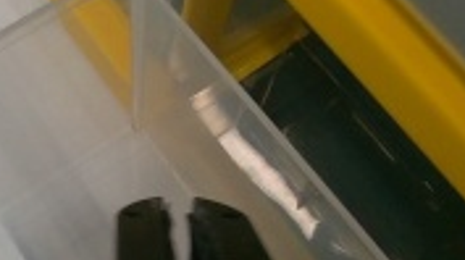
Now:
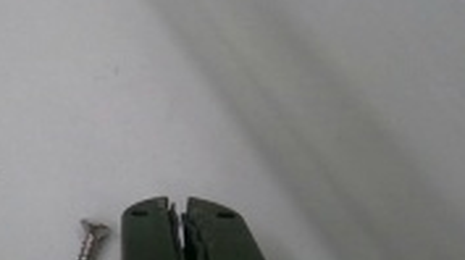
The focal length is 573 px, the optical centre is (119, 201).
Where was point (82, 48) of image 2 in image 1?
out of view
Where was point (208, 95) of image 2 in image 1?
out of view
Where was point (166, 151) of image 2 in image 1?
out of view
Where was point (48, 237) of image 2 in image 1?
out of view
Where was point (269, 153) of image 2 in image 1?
out of view
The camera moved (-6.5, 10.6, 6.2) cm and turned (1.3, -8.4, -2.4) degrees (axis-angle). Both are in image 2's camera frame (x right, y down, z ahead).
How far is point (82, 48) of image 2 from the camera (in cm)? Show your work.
In image 1: out of view, so can't triangulate
Depth by eye ≈ 13.9 cm
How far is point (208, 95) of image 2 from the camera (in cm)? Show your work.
In image 1: out of view, so can't triangulate
Depth by eye ≈ 13.1 cm
